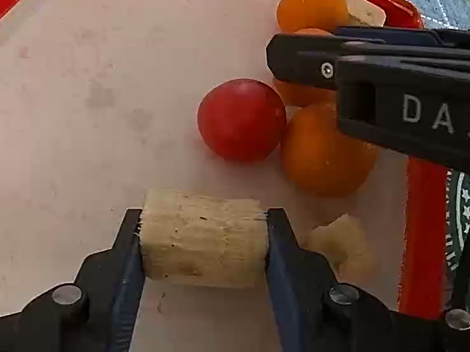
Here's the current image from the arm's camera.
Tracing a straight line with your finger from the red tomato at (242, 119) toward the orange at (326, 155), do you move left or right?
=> Right.
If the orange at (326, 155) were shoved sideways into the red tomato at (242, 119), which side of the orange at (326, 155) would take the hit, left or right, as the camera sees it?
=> Left.
